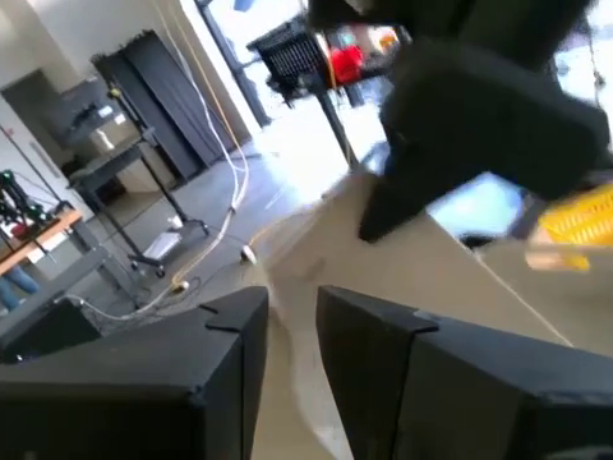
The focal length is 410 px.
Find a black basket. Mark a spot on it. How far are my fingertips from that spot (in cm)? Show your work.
Where the fingertips would meet: pixel (293, 306), depth ≈ 11.0 cm
Black basket: pixel (290, 50), depth ≈ 230.3 cm
Forward = object depth - fingertip depth = 230.3 - 11.0 = 219.3 cm
Right of the fingertips ≈ 19.0 cm
Down from the fingertips ≈ -104.6 cm
Total distance = sqrt(forward^2 + right^2 + down^2) = sqrt(219.3^2 + 19.0^2 + (-104.6)^2) = 243.7 cm
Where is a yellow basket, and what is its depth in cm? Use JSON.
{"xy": [611, 217], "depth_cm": 50.5}
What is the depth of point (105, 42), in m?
4.28
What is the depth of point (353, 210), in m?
0.22
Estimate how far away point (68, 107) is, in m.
2.79
